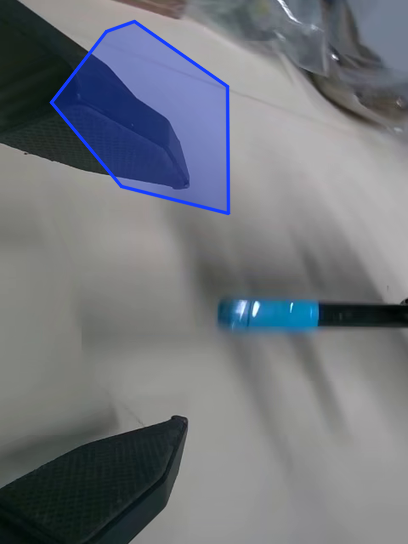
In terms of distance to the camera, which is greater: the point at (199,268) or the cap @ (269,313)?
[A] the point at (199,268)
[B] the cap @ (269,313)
A

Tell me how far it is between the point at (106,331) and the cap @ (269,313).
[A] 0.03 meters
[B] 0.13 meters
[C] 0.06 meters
C

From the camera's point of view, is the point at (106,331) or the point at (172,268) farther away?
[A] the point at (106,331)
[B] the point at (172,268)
B

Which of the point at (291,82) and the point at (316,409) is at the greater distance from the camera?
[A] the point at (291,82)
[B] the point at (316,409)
A

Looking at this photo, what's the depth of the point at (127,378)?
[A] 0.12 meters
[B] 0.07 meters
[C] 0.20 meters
A

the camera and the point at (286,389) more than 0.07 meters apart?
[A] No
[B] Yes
B

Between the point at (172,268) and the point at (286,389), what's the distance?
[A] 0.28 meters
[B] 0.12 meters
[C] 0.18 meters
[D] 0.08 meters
D

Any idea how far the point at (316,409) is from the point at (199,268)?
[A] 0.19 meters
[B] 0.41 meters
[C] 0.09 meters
C

